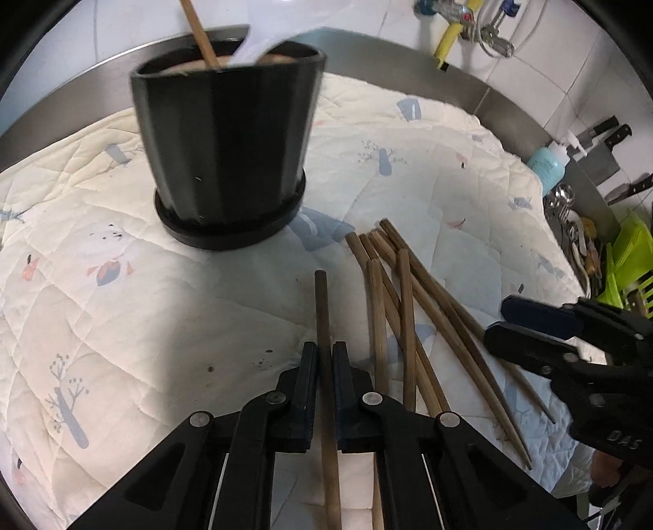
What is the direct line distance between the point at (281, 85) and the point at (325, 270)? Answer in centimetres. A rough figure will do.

11 centimetres

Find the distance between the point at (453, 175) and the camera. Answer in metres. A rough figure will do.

0.25 metres

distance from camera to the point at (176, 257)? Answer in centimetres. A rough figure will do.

14 centimetres

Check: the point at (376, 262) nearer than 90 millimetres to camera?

Nope

